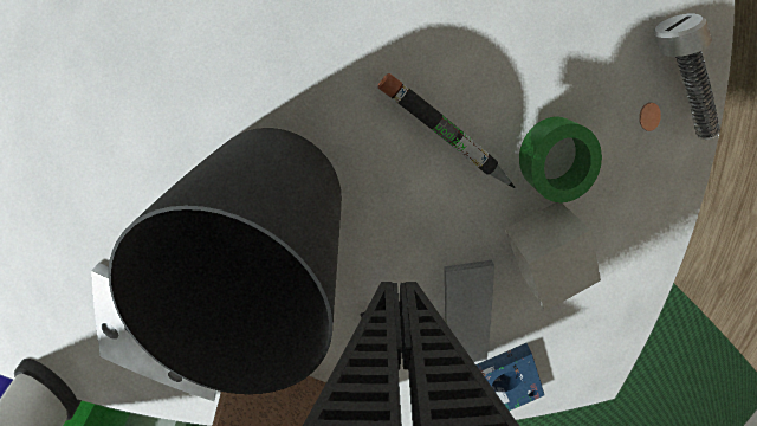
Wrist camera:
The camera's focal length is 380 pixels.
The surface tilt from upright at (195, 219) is 1°.
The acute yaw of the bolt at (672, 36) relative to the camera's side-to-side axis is 55°.
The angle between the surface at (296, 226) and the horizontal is 90°.
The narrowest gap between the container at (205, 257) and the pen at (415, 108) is 47 mm.
